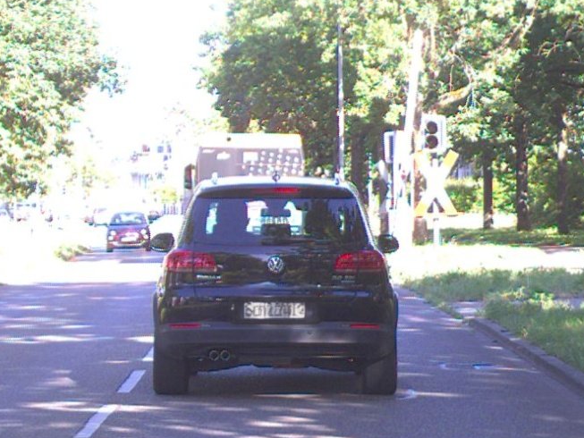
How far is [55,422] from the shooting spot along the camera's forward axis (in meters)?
20.3

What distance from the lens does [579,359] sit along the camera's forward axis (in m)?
26.1

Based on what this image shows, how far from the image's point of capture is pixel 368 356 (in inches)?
871

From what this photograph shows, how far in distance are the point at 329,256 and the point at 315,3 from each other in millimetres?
51012

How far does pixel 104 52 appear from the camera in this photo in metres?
74.9

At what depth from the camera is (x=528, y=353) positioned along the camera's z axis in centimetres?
2862

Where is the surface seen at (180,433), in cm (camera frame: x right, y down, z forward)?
(-71, 134, 1938)

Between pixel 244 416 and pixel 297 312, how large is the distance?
131cm

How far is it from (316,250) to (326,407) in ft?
3.78

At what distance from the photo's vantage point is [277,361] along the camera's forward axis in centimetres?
2219

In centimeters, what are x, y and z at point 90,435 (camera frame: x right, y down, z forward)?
(-126, 135, 1920)

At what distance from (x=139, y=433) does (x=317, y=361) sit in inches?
125

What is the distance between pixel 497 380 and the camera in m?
25.0

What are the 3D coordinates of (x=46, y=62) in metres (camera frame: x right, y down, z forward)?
(-5.90, -3.76, 73.91)

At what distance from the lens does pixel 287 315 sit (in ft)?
72.2

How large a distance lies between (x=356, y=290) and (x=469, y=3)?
51646mm

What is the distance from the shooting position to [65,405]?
22.1 metres
